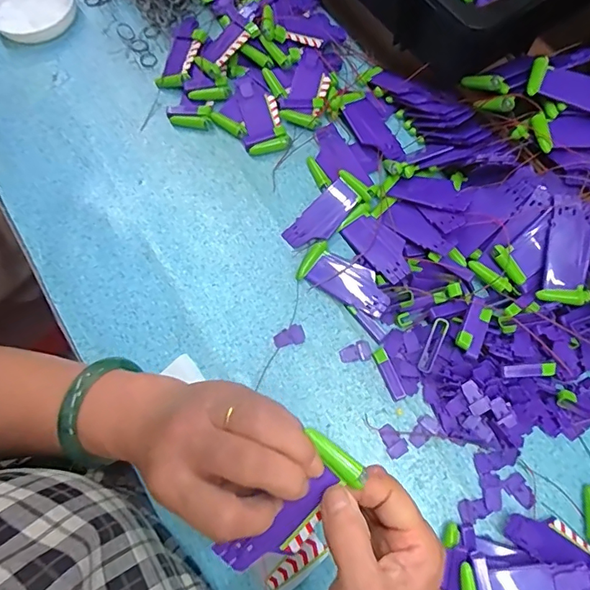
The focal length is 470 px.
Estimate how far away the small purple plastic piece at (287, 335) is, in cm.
41.6
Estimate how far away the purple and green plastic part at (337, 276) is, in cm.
42.6
